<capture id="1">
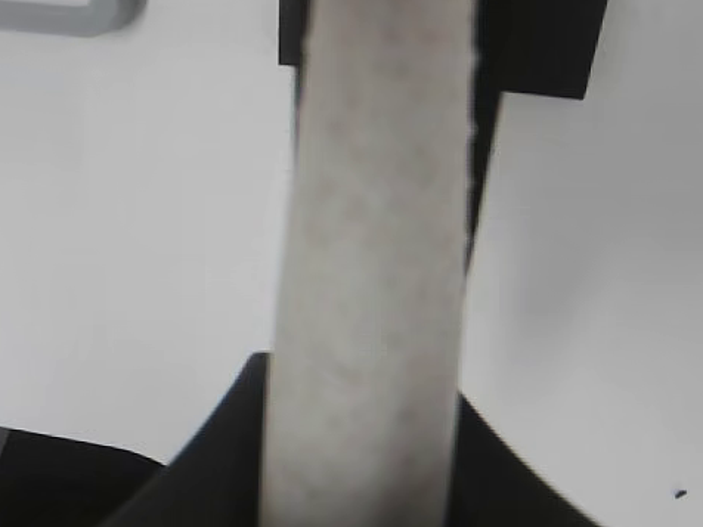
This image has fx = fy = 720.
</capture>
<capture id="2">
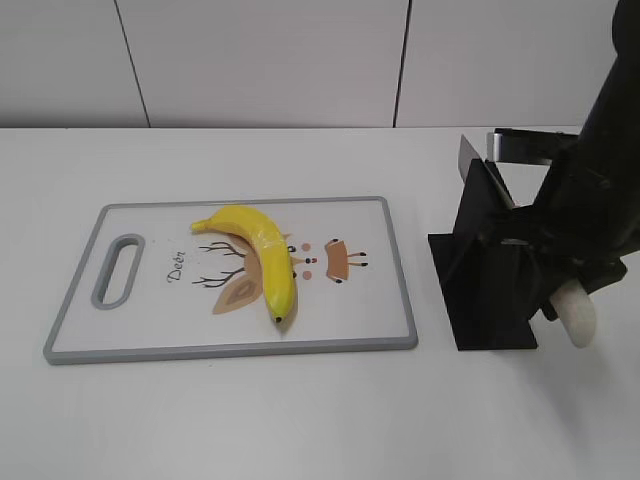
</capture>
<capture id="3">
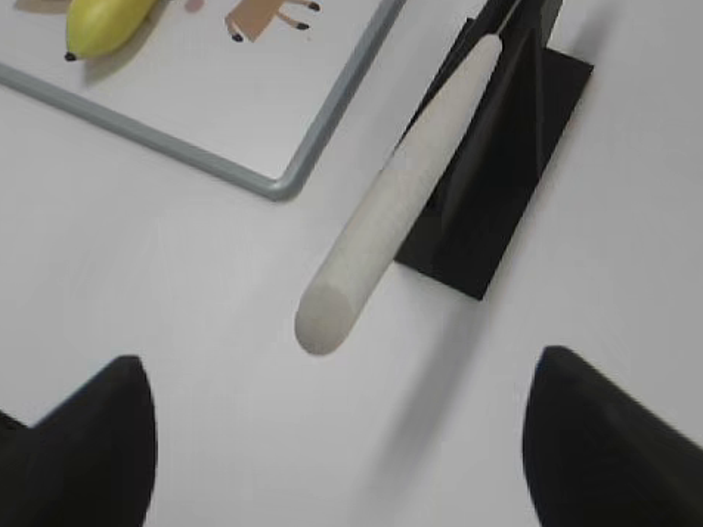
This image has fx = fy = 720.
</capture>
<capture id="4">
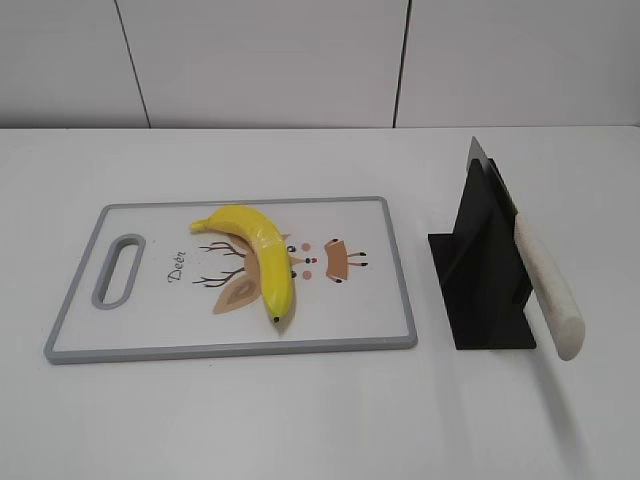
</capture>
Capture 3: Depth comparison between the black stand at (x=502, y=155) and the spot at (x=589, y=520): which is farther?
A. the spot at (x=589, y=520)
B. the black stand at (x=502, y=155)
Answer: B
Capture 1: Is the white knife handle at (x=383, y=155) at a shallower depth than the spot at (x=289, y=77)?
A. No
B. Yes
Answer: B
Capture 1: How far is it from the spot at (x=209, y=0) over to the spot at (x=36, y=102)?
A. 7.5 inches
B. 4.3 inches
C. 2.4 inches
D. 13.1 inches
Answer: C
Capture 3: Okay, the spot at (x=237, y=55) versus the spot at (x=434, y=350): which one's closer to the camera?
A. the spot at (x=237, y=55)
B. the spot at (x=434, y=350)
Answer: B
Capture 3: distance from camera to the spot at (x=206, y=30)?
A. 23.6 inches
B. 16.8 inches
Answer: B
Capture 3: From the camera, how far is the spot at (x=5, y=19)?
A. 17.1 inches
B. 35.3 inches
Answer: A
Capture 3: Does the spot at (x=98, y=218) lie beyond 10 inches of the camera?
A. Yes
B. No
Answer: A
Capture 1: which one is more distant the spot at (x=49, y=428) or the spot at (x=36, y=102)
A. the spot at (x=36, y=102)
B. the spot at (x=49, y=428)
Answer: B
